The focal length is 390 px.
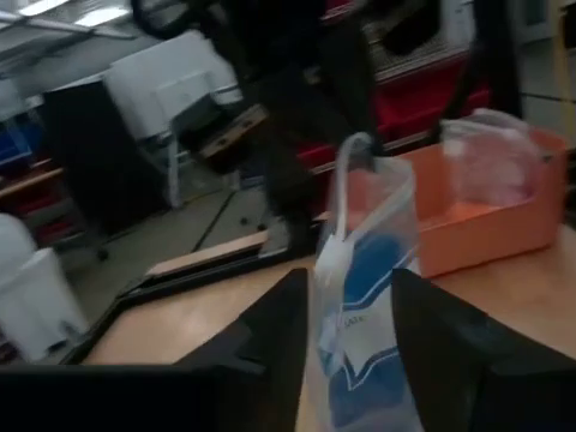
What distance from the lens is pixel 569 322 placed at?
337mm

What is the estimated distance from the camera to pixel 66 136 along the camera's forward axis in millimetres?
3990

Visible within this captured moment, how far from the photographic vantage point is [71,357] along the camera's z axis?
603 mm

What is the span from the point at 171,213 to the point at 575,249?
14.766 feet

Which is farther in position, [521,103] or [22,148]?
[22,148]

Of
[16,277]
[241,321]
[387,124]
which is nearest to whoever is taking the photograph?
[241,321]

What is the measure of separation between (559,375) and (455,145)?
1.717 ft

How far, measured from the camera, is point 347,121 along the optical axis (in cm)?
21.3

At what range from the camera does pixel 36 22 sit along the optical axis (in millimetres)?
4089

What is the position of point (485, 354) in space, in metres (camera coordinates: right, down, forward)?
(0.031, 0.022, 0.058)

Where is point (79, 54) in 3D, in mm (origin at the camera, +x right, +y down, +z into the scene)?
(-2518, -1960, 4901)

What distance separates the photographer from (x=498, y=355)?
58mm

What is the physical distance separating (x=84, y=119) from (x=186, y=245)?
1.88 m

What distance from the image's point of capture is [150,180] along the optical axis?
14.975ft

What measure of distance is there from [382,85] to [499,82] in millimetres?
1451

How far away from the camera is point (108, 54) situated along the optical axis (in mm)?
4900

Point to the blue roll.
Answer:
(370, 270)

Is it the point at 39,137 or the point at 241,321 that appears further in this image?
the point at 39,137
